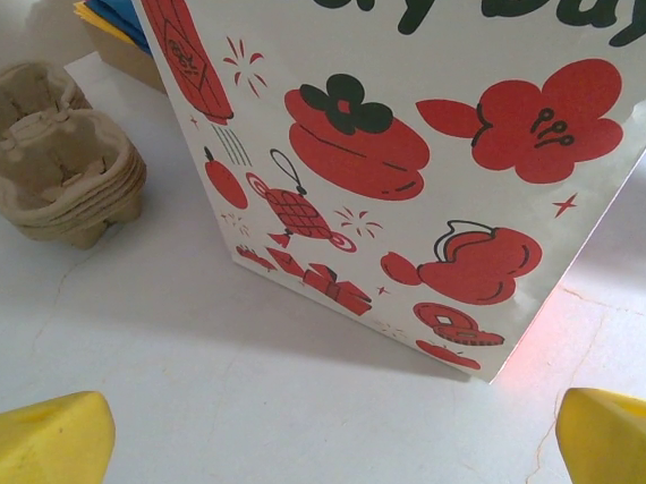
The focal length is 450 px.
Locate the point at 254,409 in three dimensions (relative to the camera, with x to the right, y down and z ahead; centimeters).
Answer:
(-4.5, 10.9, 28.9)

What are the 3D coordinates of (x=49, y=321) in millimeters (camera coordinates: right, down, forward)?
(-210, 61, 339)

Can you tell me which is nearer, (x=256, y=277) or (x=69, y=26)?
(x=256, y=277)

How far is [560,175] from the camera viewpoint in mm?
140

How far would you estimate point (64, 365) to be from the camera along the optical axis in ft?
1.041

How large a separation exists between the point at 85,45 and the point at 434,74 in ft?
1.937

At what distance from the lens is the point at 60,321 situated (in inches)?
13.33

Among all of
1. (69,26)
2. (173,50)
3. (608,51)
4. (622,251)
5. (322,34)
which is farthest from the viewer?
(69,26)

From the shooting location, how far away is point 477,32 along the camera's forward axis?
11.9 cm

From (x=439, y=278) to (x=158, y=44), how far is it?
0.167 metres

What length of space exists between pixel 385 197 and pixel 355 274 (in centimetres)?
7.8

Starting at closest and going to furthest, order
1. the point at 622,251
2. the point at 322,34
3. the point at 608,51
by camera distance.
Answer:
the point at 608,51
the point at 322,34
the point at 622,251

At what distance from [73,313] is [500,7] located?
13.76 inches

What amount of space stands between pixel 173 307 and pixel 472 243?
0.237 metres

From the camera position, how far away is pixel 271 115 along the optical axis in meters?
0.188

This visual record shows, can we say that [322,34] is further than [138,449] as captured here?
No

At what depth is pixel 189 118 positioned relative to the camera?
22.5 centimetres

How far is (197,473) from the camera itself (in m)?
0.269

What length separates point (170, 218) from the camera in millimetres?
389

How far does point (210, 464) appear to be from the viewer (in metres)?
0.272

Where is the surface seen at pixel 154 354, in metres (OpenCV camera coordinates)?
(-0.120, 0.080, 0.317)

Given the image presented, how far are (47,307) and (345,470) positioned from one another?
0.847 feet

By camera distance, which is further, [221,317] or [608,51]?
[221,317]
